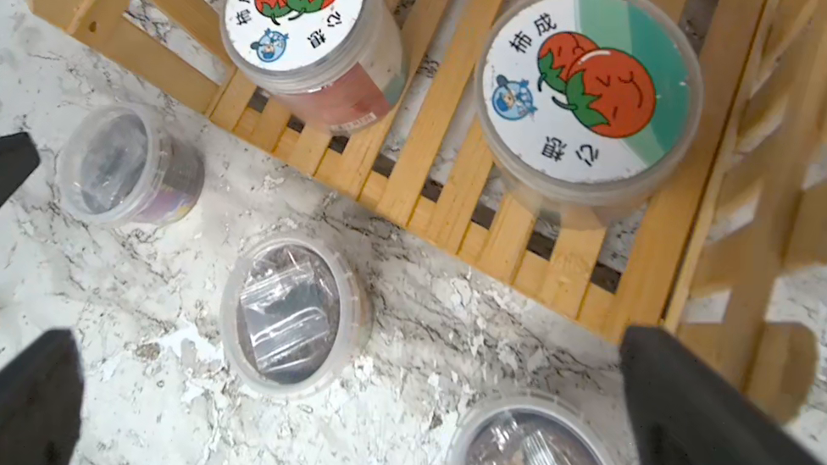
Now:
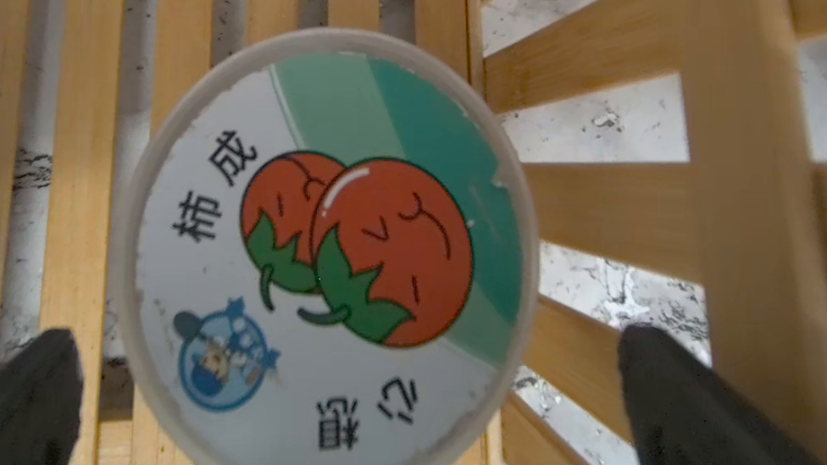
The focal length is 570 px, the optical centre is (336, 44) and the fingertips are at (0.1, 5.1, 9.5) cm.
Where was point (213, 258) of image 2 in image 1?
[521, 60]
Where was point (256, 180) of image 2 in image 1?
[552, 37]
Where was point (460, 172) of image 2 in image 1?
[662, 72]
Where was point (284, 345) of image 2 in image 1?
[540, 107]
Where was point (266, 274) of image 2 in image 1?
[542, 76]
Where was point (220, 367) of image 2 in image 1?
[509, 102]
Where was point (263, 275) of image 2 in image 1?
[541, 76]
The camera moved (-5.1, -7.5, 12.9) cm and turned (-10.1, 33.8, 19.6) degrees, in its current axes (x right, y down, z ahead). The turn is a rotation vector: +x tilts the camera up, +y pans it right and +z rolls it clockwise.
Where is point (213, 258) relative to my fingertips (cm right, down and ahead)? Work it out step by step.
In image 1: (521, 60)
Lens distortion: small
With the camera's turn undone = (521, 60) rotated by (10.1, -33.8, -19.6) degrees = (157, -46)
Shift in y = -46 - 258 = -304 px
Pixels from centre = -46 - 44 = -90 px
Depth = (focal length × move down - pixels from centre × move ahead) / shift = (570 × (-7.5) - (-90) × 12.9) / (-304) = (-4275 - (-1161)) / (-304) = -3114 / (-304) = 10.2 cm
Right of the camera ≈ -2.2 cm
Down from the camera ≈ 3.6 cm
From the fingertips = (right, down, depth) - fingertips = (-2.2, 3.6, 10.2) - (0.1, 5.1, 9.5) = (-2.3, -1.5, 0.7) cm
Between the fingers? maybe
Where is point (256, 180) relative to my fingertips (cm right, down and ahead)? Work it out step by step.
In image 1: (552, 37)
Lens distortion: small
With the camera's turn undone = (552, 37) rotated by (10.1, -33.8, -19.6) degrees = (178, -77)
Shift in y = -77 - 180 = -257 px
Pixels from centre = -77 - 44 = -121 px
Depth = (focal length × move down - pixels from centre × move ahead) / shift = (570 × (-7.5) - (-121) × 12.9) / (-257) = (-4275 - (-1560.9)) / (-257) = -2714.1 / (-257) = 10.6 cm
Right of the camera = (x - centre x) × depth / focal length = (256 - 336) × 10.6 / 570 = -1.5 cm
Down from the camera = (y - centre y) × depth / focal length = (180 - 44) × 10.6 / 570 = 2.5 cm
From the fingertips = (right, down, depth) - fingertips = (-1.5, 2.5, 10.6) - (0.1, 5.1, 9.5) = (-1.6, -2.6, 1.1) cm
Between the fingers? no
